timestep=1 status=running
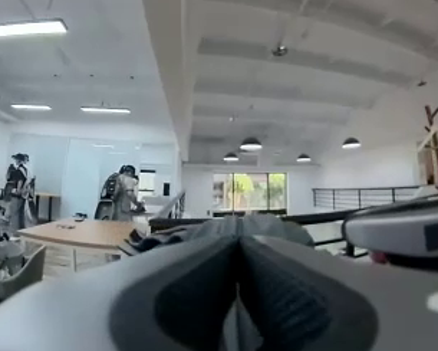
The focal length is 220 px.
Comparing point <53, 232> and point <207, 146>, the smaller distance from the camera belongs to point <53, 232>.
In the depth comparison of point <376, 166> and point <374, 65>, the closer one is point <374, 65>.
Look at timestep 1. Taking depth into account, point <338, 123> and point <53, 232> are 6.9 m apart.
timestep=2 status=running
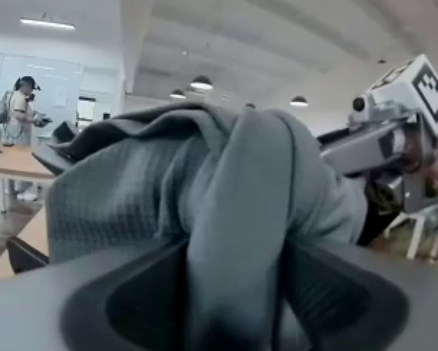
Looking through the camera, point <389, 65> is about 4.1 m away.
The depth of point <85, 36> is 4.5 m.
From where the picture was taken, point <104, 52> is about 4.6 m away.
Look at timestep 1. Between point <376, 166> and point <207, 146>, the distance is 4.8 m.
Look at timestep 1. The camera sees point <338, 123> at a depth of 5.9 m.
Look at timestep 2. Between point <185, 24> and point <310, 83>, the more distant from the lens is point <310, 83>.
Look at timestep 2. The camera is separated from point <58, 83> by 4.3 m.
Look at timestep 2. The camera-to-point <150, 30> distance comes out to 4.4 m.
